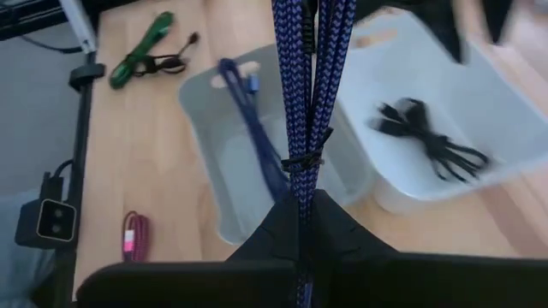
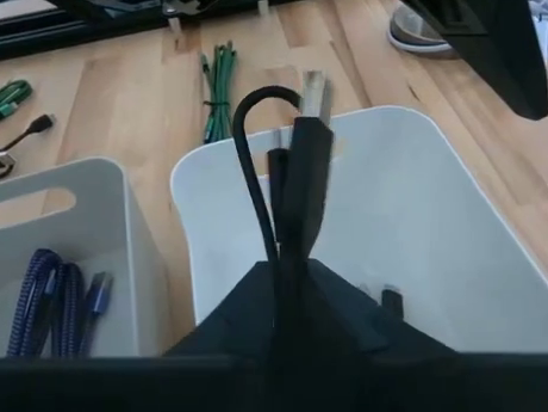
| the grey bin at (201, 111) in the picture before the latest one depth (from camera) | 33.4 centimeters. |
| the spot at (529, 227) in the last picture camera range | 25.1 centimeters. |
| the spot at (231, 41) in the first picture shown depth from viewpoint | 43.7 centimeters. |
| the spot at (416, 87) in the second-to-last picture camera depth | 34.7 centimeters. |
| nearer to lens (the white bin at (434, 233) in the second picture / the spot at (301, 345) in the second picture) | The spot at (301, 345) in the second picture. |
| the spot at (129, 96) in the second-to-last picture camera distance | 41.9 centimeters. |
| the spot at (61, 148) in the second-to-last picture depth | 39.2 centimeters. |
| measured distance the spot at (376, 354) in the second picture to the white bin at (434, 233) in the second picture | 17.5 centimeters. |
